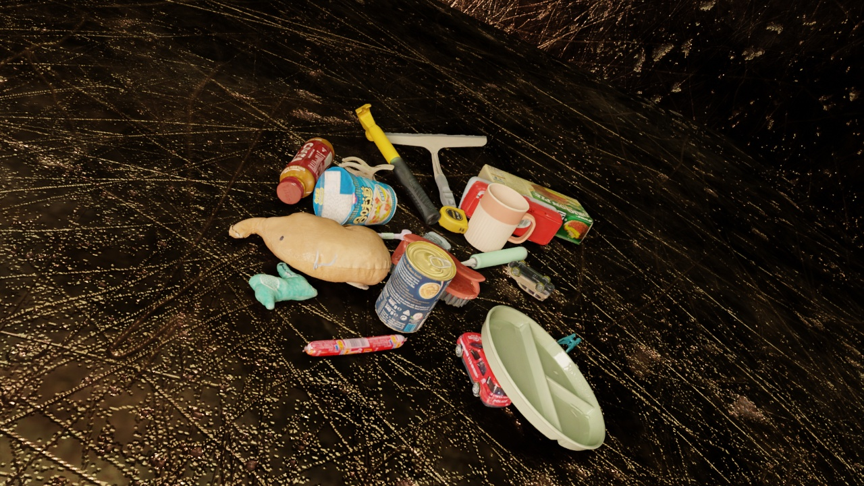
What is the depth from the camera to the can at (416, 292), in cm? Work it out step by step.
Opposite edges: (439, 247), (391, 328)
Real span across the view ≈ 13.1 cm
Apparent span = √((439 − 391)² + (328 − 247)²) = 94 px
Focal length ≈ 620 px
Distance from the camera = focal length × real span / apparent span = 620 × 13.1 / 94 = 86.4 cm
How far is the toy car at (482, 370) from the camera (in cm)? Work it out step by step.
Opposite edges: (463, 333), (497, 407)
Real span across the view ≈ 11.2 cm
Apparent span = √((497 − 463)² + (407 − 333)²) = 81 px
Distance from the camera = focal length × real span / apparent span = 620 × 11.2 / 81 = 85.7 cm
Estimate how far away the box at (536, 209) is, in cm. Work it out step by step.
Opposite edges: (463, 192), (558, 230)
Real span across the view ≈ 20.1 cm
Apparent span = √((558 − 463)² + (230 − 192)²) = 102 px
Distance from the camera = focal length × real span / apparent span = 620 × 20.1 / 102 = 122.2 cm
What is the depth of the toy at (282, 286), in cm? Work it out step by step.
Opposite edges: (257, 300), (304, 277)
Real span across the view ≈ 6.8 cm
Apparent span = √((304 − 257)² + (300 − 277)²) = 52 px
Distance from the camera = focal length × real span / apparent span = 620 × 6.8 / 52 = 81.1 cm
